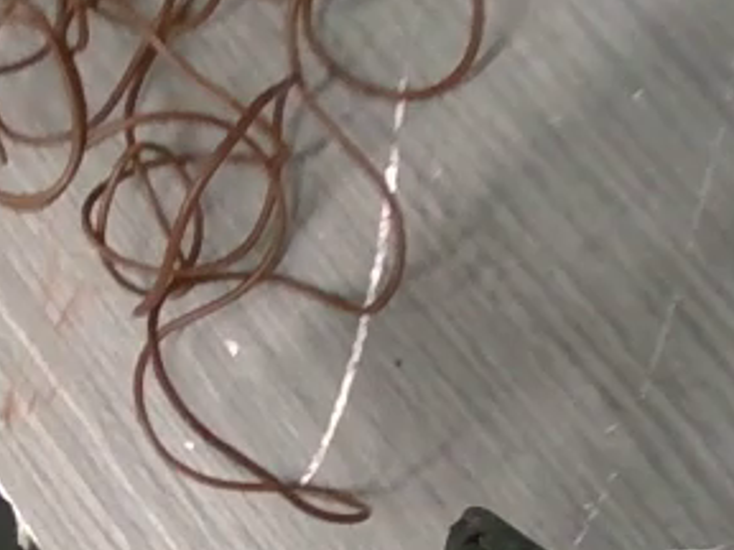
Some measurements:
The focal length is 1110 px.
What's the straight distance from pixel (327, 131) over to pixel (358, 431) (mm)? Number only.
57
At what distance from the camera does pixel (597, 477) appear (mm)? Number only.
199
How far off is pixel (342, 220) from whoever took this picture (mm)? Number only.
211
